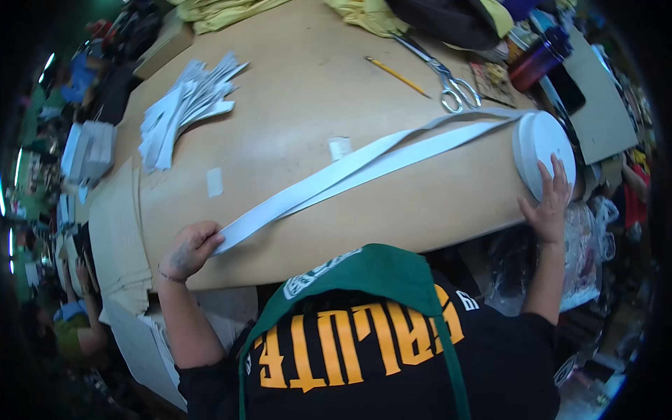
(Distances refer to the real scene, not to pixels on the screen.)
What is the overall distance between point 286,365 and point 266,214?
22.6 centimetres

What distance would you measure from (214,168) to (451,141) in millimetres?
435

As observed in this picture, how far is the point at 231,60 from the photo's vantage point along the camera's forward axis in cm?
34.6

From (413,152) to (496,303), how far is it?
0.519 metres

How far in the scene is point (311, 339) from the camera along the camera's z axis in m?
0.169

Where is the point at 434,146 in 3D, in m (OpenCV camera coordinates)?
(0.167, -0.108, 0.331)

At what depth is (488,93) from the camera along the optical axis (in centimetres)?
32.3

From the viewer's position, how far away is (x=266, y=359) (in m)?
0.154

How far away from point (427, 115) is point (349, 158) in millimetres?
167

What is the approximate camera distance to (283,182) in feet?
1.171

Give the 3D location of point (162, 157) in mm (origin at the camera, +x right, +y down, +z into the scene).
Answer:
(-384, -119, 354)

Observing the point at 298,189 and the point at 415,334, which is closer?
the point at 415,334

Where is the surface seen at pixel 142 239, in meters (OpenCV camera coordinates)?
(-0.474, 0.070, 0.368)

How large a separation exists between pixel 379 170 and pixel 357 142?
0.062 metres

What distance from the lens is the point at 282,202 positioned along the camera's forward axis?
12.98 inches

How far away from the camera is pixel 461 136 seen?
0.324 m

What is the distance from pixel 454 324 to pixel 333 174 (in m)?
0.266

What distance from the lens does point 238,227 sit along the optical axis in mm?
306

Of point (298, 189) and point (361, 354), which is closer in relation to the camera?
point (361, 354)

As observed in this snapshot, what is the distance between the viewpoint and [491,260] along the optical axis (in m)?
0.498
